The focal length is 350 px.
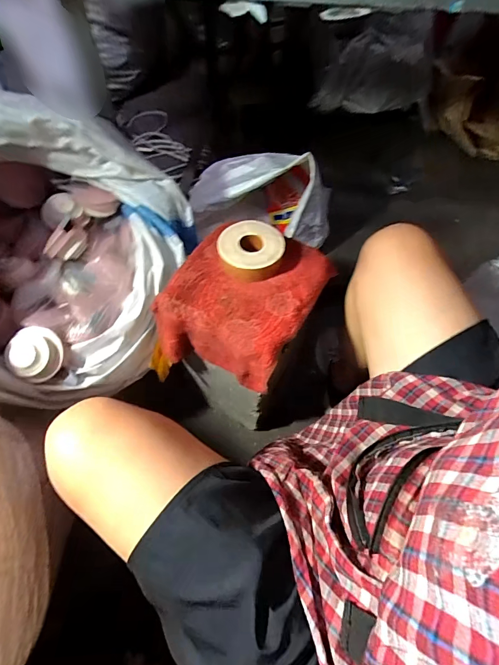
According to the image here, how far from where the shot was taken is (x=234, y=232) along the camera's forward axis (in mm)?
550

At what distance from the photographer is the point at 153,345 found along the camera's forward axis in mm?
616

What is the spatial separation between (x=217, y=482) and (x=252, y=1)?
592 millimetres

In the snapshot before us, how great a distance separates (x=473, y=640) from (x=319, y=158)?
166.1cm

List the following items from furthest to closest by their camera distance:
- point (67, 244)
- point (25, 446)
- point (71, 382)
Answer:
point (67, 244)
point (71, 382)
point (25, 446)

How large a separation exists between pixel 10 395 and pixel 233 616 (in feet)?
1.369

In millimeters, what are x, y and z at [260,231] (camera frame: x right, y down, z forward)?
(18, -158, 552)

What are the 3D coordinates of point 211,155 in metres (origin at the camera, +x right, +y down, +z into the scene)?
(-0.155, -0.723, 1.439)

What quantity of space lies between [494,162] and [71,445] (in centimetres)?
168.3

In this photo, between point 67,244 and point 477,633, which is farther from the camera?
point 67,244

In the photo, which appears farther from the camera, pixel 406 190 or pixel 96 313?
pixel 406 190

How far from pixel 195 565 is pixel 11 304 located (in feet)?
1.723

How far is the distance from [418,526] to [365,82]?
1.450 metres

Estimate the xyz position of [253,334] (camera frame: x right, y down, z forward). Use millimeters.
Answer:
(5, 2, 487)

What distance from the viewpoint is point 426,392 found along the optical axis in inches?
15.99

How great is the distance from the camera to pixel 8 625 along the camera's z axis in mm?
321

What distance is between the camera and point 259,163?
866 mm

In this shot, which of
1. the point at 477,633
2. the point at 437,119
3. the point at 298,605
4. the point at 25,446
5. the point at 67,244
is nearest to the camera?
the point at 477,633

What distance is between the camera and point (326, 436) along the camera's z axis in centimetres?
58.4

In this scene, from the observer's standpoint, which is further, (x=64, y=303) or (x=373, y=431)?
(x=64, y=303)

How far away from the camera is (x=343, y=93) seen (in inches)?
49.73

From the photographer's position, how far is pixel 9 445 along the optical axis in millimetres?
452

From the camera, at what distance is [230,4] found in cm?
47.6
